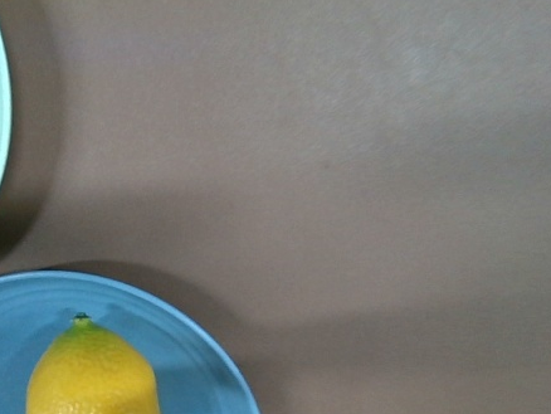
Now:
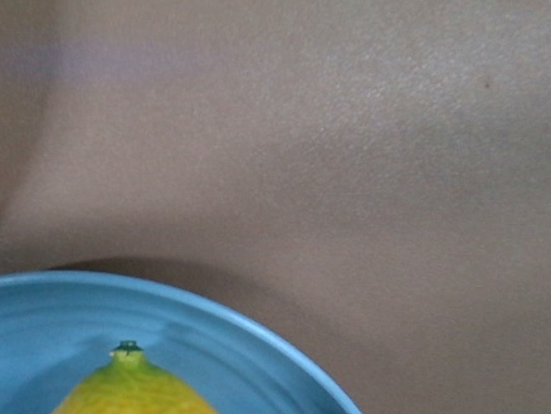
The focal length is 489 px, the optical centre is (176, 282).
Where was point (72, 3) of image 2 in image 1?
[67, 107]
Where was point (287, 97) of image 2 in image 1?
[197, 169]
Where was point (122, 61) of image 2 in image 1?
[97, 143]
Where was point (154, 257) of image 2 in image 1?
[115, 262]
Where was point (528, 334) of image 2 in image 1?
[347, 321]
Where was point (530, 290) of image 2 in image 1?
[348, 293]
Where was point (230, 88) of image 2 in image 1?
[162, 162]
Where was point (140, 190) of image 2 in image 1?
[107, 221]
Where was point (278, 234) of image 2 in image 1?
[191, 252]
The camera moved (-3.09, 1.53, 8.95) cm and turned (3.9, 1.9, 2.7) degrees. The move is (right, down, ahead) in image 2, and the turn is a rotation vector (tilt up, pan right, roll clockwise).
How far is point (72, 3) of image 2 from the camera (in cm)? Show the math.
Match in image 1: (67, 107)
Lens distortion: small
With the camera's turn undone = (67, 107) rotated by (-3.9, -1.9, -2.7) degrees = (45, 148)
Disparity in y = 148 - 3 = 145 px
Pixels from centre = 148 - 282 = -134 px
Depth = (focal length · move down - pixels from centre · move ahead) / disparity = (489 · 1.53 - (-134) · 8.95) / 145 = (748.17 - (-1199.3)) / 145 = 1947.47 / 145 = 13.4 cm
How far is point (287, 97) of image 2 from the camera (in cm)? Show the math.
Match in image 1: (197, 169)
Lens distortion: small
With the camera's turn undone = (197, 169) rotated by (-3.9, -1.9, -2.7) degrees = (176, 203)
Disparity in x = 176 - 287 = -111 px
Pixels from centre = 176 - 176 = 0 px
Depth = (focal length · move right - pixels from centre · move ahead) / disparity = (489 · (-3.09) - 0 · 8.95) / (-111) = (-1511.01 - 0) / (-111) = -1511.01 / (-111) = 13.6 cm
